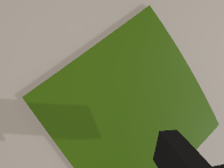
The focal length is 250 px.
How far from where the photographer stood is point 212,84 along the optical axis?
168mm

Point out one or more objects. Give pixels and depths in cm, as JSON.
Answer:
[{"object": "tile", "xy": [122, 110], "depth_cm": 14.1}]

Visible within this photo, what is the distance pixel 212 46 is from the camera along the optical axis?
169 mm

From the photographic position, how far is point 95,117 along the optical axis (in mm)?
136

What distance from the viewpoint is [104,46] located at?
138 millimetres

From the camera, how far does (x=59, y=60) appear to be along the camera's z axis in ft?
0.435

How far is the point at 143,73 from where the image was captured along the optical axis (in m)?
0.146

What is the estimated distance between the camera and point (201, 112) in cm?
16.1

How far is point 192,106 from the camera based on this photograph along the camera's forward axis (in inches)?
6.22
